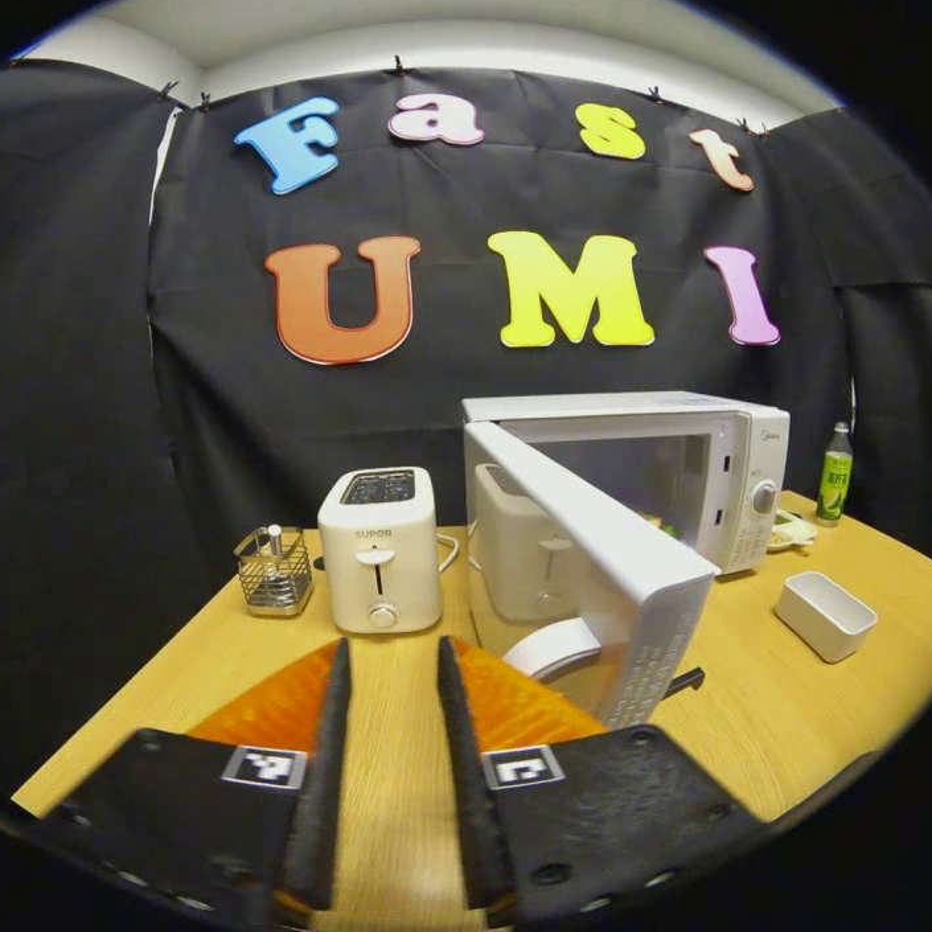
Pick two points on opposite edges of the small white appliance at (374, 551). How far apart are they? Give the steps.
True span: about 12.1 cm
Opposite edges: (323, 557), (435, 545)
Span in pixels = sqrt((435 - 323)^2 + (557 - 545)^2) = 113 px
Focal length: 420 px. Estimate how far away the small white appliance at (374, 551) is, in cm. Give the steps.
Depth = focal length * true span / span in pixels = 420 * 12.1 / 113 = 45.0 cm
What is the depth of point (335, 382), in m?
0.832
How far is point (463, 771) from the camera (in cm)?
6.4
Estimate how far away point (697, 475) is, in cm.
46.1
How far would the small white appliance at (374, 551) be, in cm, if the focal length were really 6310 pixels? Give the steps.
Depth = focal length * true span / span in pixels = 6310 * 12.1 / 113 = 675.7 cm
